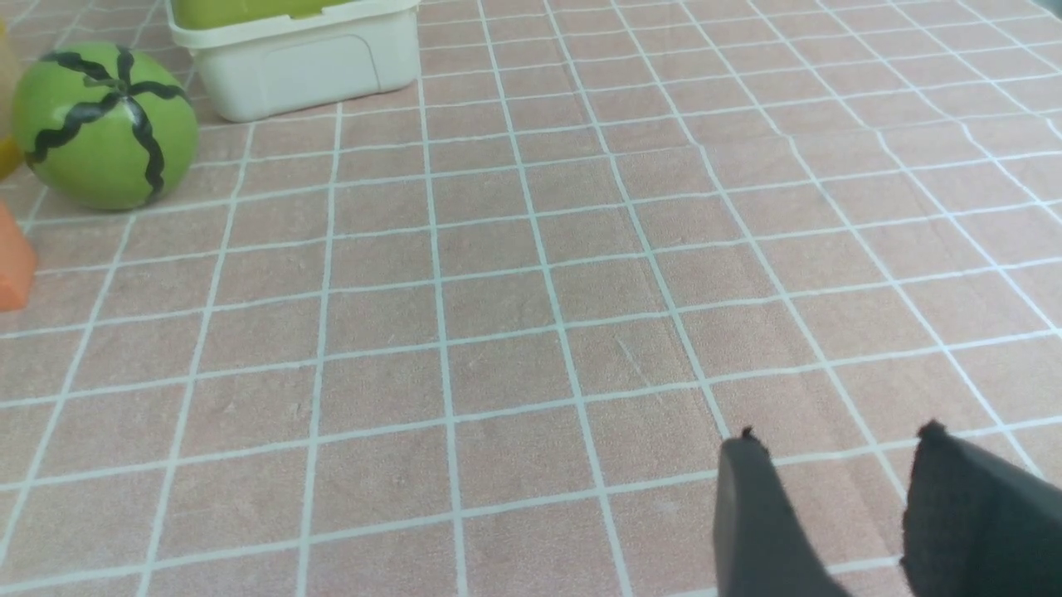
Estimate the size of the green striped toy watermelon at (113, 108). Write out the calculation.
Actual span ≈ 7.5 cm
Endpoints: (64, 193), (145, 54)
Apparent span = √((145 - 64)² + (193 - 54)²) = 161 px
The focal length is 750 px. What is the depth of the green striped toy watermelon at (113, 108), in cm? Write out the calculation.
Depth = focal length × actual span / apparent span = 750 × 7.5 / 161 = 34.9 cm
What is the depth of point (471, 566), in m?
0.228
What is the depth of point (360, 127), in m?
0.438
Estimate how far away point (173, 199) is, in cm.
39.4
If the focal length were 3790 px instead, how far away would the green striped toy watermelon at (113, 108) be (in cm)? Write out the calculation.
Depth = focal length × actual span / apparent span = 3790 × 7.5 / 161 = 176.6 cm
